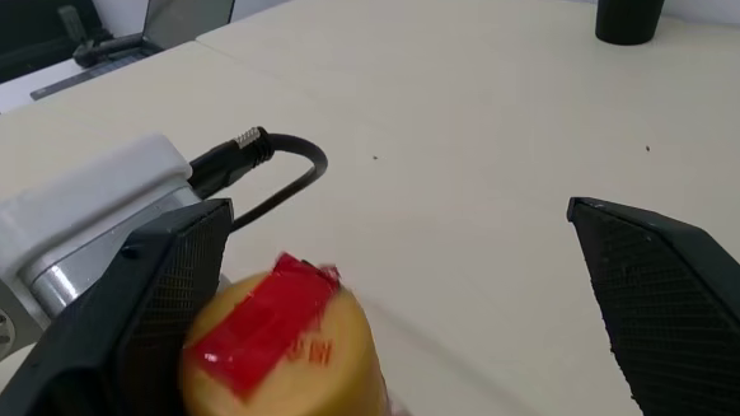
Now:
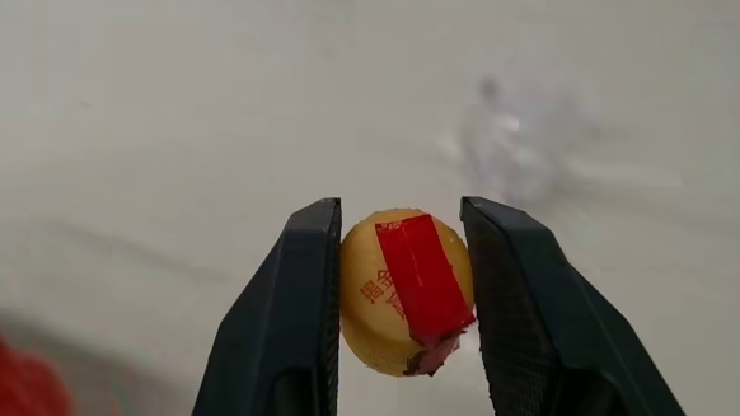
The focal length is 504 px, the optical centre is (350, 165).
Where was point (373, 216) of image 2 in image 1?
moved
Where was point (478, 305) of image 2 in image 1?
on the gripper
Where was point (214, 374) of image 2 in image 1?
on the gripper
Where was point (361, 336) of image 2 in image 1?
on the gripper
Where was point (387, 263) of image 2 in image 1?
moved
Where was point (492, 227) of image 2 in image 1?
on the gripper
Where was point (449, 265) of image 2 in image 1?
on the gripper
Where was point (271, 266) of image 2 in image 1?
on the gripper
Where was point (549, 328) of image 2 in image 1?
on the gripper
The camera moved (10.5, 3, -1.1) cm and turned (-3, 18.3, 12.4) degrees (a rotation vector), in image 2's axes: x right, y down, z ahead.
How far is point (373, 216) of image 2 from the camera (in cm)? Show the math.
In image 1: it moved, so can't triangulate
Depth by eye ≈ 9.2 cm
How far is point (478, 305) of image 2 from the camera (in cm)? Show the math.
In image 1: it moves with the camera, so can't triangulate
Depth by eye ≈ 8.7 cm
